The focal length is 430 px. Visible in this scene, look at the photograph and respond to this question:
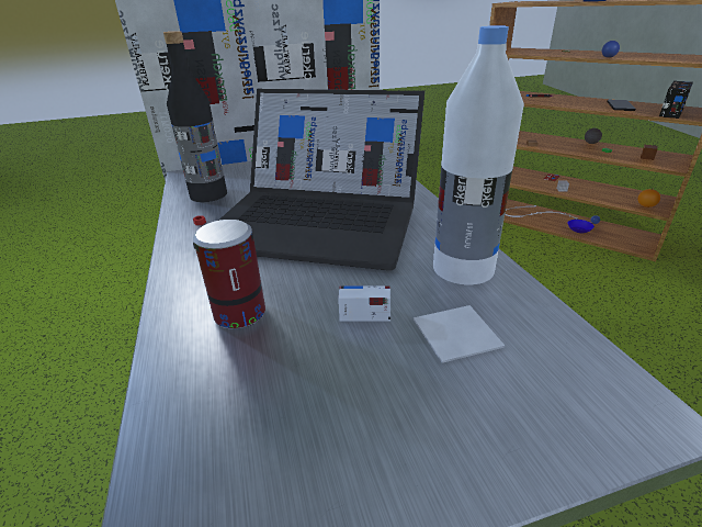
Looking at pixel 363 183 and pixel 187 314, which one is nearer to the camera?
pixel 187 314

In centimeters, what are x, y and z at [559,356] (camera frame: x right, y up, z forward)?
(23.1, -10.2, 47.5)

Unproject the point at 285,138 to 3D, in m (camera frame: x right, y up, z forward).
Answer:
(-0.130, 0.247, 0.852)

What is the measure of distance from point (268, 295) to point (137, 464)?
259 mm

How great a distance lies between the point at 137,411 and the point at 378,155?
58.4cm

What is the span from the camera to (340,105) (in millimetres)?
823

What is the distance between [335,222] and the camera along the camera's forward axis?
2.435 feet

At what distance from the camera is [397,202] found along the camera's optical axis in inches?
31.73

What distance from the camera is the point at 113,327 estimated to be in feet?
4.925

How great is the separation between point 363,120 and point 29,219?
228.3 cm

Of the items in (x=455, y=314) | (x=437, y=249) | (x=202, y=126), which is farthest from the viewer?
(x=202, y=126)

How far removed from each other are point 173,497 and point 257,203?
1.836ft

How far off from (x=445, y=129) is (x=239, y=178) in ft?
1.917

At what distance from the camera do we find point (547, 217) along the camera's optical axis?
2.079 m

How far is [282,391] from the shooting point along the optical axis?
44.5 centimetres

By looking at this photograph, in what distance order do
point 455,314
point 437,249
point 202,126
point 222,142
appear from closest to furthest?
point 455,314 < point 437,249 < point 202,126 < point 222,142

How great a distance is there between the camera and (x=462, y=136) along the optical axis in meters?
0.498

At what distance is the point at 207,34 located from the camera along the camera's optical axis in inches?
35.99

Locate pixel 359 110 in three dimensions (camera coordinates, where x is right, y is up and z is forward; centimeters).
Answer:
(1.6, 29.1, 81.5)

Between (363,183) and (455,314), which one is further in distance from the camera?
(363,183)

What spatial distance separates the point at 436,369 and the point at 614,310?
1.323m

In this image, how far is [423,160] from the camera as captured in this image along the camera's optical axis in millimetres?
2874

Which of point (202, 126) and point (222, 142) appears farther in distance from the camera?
point (222, 142)
